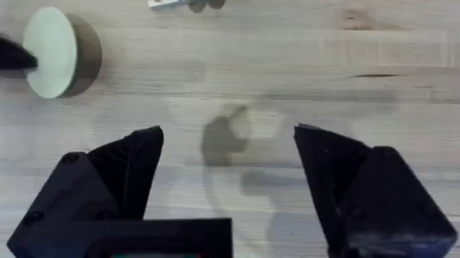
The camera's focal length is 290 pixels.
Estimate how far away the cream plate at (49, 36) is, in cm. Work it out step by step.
Real span ≈ 12.0 cm
Opposite edges: (50, 7), (50, 98)
Apparent span = 98 - 7 = 91 px
Distance from the camera = focal length * real span / apparent span = 290 * 12.0 / 91 = 38.2 cm
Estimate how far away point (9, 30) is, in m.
0.402
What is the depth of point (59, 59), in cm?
37.5
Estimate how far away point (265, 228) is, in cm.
37.6
